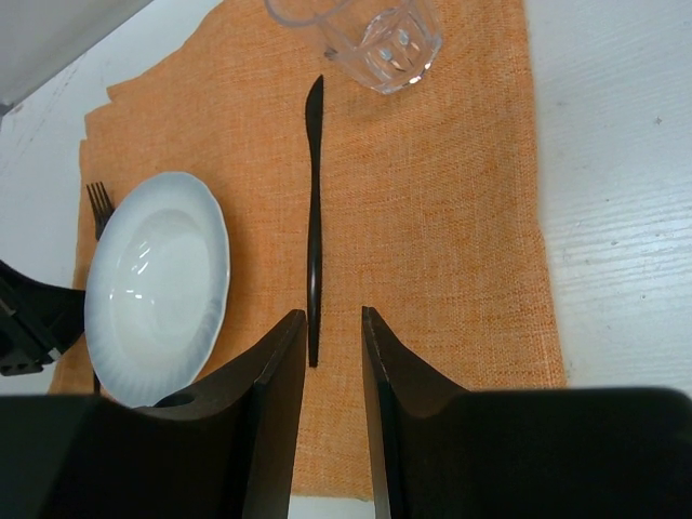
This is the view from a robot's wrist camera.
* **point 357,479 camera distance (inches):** 9.7
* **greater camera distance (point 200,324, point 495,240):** point 200,324
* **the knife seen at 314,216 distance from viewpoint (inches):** 11.7
